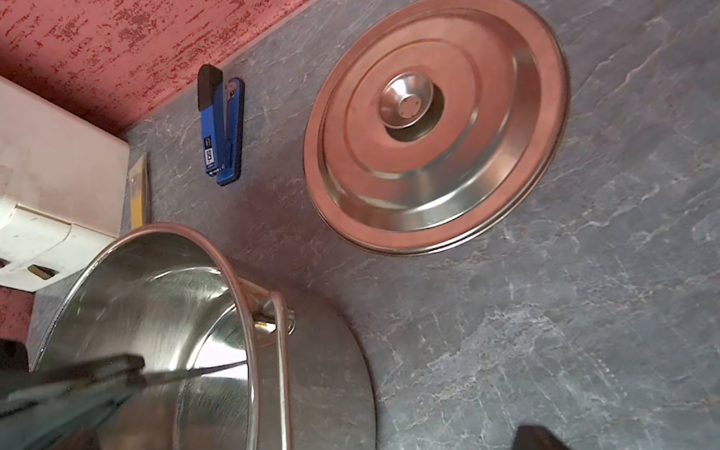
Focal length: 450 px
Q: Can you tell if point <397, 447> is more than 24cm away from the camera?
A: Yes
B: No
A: A: Yes
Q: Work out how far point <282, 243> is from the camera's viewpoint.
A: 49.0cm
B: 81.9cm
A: A: 49.0cm
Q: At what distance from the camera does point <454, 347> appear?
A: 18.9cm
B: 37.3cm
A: B: 37.3cm
